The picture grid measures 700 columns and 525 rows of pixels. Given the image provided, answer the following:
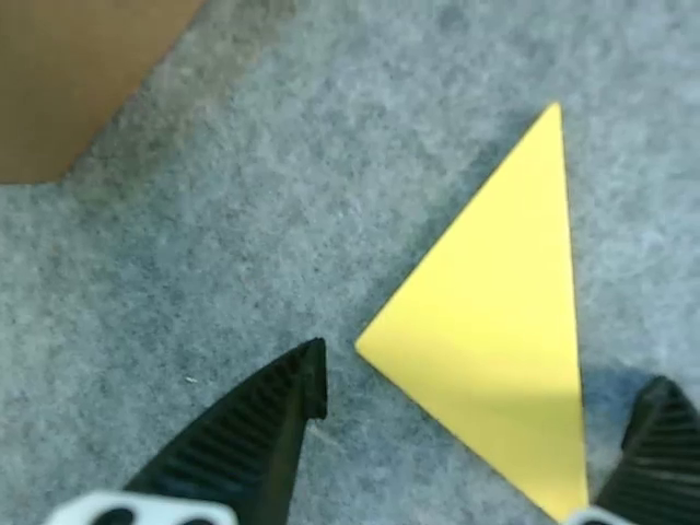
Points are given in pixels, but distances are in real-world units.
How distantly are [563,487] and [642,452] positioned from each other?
3.5cm

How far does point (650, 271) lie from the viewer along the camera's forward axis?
10.8cm

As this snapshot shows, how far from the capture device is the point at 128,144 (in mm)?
138

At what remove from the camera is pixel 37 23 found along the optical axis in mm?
94

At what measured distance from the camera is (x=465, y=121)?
0.372ft

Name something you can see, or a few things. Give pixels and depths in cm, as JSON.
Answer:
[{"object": "yellow triangle", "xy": [491, 328], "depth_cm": 11.4}, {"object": "desk", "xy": [219, 253], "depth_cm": 13.5}, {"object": "box", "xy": [66, 77], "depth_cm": 11.2}]

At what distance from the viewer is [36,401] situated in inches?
6.34

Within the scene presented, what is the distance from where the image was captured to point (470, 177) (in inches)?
4.52

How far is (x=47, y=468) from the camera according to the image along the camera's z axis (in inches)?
6.47

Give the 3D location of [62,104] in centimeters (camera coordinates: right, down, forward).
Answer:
(-7.2, -3.8, 11.9)

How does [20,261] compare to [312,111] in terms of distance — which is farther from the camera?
[20,261]

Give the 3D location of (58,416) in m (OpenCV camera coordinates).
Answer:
(-0.098, 0.049, 0.159)

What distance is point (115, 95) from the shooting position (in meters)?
0.130

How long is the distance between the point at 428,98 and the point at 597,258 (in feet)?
0.173

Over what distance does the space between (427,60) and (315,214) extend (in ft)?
0.149

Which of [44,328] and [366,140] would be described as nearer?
[366,140]

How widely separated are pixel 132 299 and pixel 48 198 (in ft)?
0.132
